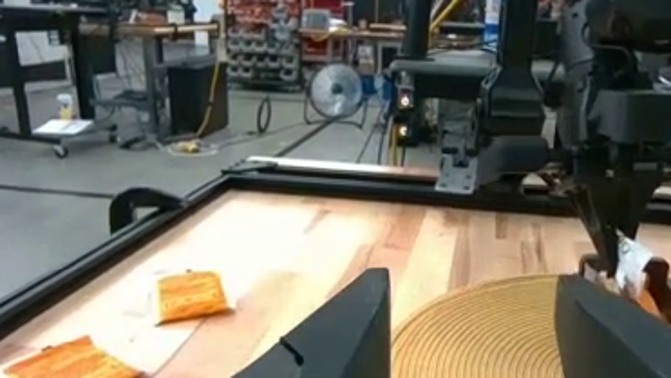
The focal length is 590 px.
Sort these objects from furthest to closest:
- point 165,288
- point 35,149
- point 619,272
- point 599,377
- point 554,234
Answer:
point 35,149
point 554,234
point 165,288
point 619,272
point 599,377

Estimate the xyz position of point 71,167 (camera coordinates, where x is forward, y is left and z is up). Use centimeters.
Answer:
(352.1, 144.6, 11.9)

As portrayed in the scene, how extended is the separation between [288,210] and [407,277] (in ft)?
0.719

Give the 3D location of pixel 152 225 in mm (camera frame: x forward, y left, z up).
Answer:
(662, 191, -39)

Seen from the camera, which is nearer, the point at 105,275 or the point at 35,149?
the point at 105,275

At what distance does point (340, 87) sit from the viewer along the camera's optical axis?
14.147ft

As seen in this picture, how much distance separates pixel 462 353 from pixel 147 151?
3.601 metres

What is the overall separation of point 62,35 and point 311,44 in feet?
5.678

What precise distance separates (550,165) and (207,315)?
1.006ft

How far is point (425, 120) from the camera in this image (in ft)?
2.642

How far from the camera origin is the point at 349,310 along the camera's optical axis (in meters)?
0.087

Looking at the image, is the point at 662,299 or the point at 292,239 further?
the point at 292,239

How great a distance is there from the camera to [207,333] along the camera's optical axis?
48.2 centimetres

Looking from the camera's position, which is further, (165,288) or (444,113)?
(444,113)

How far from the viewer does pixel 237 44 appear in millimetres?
4889

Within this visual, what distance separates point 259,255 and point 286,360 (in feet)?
1.814

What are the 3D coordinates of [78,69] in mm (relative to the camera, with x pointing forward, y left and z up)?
(4004, 1599, 756)

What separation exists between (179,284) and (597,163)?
37.5cm

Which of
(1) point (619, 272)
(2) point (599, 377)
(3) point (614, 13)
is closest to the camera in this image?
(2) point (599, 377)

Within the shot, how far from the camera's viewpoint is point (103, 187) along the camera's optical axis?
321.5 cm

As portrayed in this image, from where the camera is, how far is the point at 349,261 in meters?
0.597

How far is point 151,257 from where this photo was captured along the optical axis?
0.620 metres

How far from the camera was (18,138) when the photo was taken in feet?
12.553
